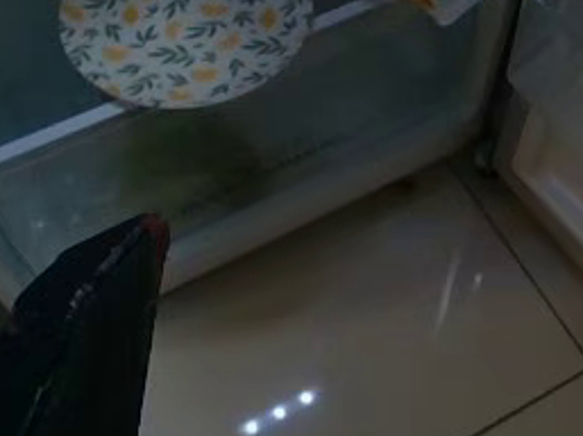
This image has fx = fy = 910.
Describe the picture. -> A dim view looks down at the bottom of an open fridge, with a round patterned item above a clear drawer and shiny tiles below.
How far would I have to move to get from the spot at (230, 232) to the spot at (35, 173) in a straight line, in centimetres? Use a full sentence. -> In the real scene, the spot at (230, 232) and the spot at (35, 173) are separated by 19.5 centimeters, point to point.
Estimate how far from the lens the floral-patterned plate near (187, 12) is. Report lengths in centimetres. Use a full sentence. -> From where the picture was taken, the floral-patterned plate near (187, 12) is about 54.3 centimeters away.
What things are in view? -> An open fridge with a clear drawer, a round item with a floral pattern, a tiled floor and a dark gripper part are in view.
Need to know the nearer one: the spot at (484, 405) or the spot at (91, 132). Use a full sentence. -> The spot at (484, 405) and the spot at (91, 132) differ in depth, and the closer of them is the spot at (91, 132).
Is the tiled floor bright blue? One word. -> Beige.
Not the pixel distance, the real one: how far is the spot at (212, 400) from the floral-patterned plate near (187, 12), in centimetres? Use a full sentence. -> Taking depth into account, the spot at (212, 400) and the floral-patterned plate near (187, 12) are 32.3 centimeters apart.
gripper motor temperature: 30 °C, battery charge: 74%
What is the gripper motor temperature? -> The gripper motor temperature is 30 °C.
